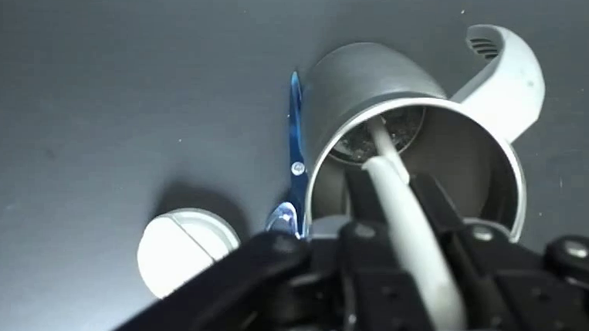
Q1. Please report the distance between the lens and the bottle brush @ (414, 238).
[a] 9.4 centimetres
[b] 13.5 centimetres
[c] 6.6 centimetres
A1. b

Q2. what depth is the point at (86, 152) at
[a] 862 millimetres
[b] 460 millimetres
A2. b

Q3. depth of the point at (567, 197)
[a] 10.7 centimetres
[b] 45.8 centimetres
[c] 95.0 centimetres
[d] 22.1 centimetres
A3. b

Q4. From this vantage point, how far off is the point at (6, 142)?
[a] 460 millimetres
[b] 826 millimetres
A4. a

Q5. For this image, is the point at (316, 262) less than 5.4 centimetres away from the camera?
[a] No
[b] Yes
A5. a

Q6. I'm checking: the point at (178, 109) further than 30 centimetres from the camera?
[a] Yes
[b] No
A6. a

